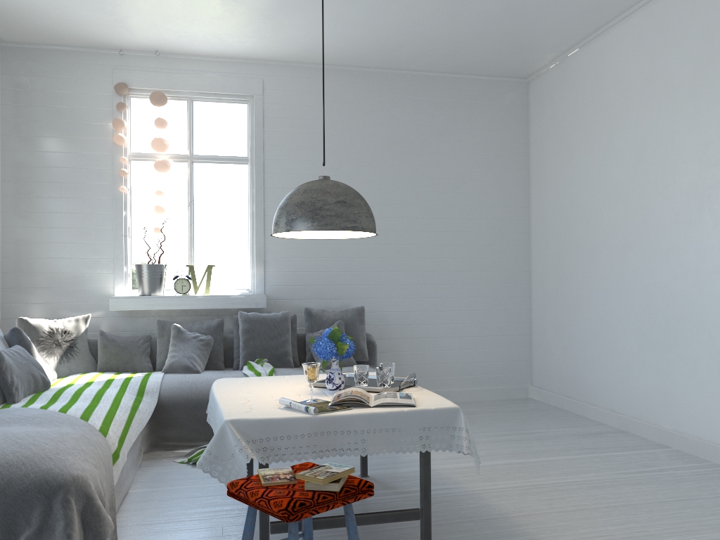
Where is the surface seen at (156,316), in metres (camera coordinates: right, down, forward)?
(-2.06, 0.36, 6.31)

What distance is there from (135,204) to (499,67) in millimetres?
4138

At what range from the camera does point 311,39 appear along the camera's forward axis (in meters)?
5.99

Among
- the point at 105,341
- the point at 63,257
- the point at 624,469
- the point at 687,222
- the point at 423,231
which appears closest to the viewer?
the point at 624,469

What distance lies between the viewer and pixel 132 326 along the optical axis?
6.25m

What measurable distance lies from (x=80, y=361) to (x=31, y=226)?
150cm

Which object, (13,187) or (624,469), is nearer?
(624,469)

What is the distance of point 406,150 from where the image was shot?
22.7 ft

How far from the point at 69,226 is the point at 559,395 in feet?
17.3

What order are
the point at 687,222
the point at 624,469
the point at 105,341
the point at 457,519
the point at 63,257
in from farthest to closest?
the point at 63,257
the point at 105,341
the point at 687,222
the point at 624,469
the point at 457,519

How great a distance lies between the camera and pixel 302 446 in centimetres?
278

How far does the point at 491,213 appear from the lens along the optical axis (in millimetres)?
7123

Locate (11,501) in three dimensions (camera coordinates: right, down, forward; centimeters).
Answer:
(-153, 97, 275)

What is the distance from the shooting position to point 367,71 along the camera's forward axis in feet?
22.4

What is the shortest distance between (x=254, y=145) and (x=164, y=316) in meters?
1.99

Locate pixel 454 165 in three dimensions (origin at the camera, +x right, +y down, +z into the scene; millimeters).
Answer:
(1067, -1305, 7031)

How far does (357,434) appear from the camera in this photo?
2844mm

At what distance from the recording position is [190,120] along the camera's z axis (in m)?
6.44

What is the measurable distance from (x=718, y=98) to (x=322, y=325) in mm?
3829

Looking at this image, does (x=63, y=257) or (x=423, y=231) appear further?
(x=423, y=231)

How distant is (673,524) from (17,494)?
3278mm

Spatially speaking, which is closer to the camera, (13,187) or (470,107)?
(13,187)

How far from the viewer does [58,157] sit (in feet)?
20.1
